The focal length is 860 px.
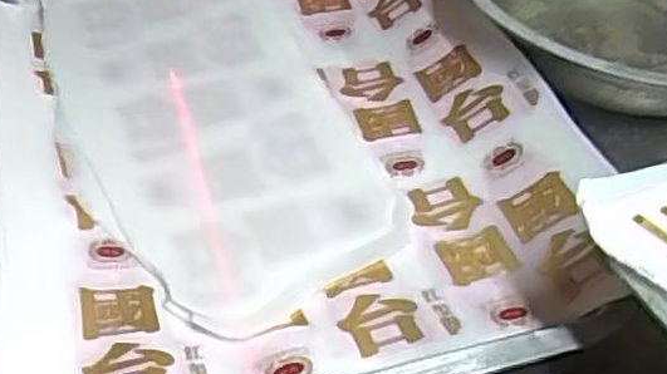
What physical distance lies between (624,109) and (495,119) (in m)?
0.07

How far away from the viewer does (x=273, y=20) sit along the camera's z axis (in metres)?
0.51

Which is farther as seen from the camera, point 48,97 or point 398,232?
point 48,97

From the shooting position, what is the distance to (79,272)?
36.1 cm

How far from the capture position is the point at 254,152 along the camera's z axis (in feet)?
1.40

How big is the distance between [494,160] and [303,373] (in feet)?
0.49

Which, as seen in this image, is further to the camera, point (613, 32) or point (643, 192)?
point (613, 32)

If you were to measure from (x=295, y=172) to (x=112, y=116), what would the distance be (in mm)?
103

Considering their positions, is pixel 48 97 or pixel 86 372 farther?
pixel 48 97

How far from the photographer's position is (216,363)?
336mm

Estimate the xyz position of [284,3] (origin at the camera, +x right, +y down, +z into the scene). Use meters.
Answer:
(-0.031, -0.113, 0.526)

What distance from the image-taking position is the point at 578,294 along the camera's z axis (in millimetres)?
363

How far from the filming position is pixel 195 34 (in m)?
0.49

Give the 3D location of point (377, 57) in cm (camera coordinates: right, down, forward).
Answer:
(2.4, -7.3, 48.2)

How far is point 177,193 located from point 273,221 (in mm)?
48

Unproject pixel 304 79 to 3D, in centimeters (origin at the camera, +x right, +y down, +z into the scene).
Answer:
(-1.6, -5.9, 46.9)

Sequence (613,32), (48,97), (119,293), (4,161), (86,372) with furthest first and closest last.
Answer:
1. (613,32)
2. (48,97)
3. (4,161)
4. (119,293)
5. (86,372)

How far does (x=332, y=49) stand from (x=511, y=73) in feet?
0.35

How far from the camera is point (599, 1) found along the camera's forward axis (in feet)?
1.70

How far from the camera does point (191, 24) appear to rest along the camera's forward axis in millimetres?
497

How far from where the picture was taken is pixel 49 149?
410 mm

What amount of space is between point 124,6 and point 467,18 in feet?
0.66

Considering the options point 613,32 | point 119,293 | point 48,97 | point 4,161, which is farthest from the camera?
point 613,32
